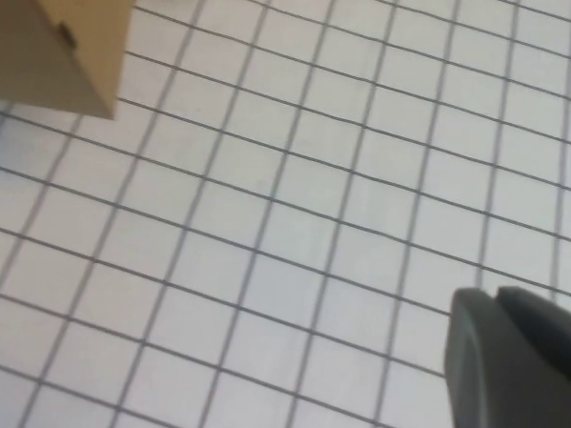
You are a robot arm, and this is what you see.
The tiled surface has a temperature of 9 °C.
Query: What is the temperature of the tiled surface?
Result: The tiled surface is at 9 °C.
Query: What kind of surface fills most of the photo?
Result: It is a white surface with a grid of dark lines, like tiles.
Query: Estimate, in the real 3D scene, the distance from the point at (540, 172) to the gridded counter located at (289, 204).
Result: about 18.3 centimeters
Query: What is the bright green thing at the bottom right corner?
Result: It's dark grey or black, not green.
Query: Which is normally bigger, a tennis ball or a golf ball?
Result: A tennis ball.
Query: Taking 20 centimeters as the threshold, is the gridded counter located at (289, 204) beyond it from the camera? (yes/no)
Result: yes
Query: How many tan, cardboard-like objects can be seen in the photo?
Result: There is one tan, cardboard-like object.
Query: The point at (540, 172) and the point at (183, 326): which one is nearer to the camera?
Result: the point at (183, 326)
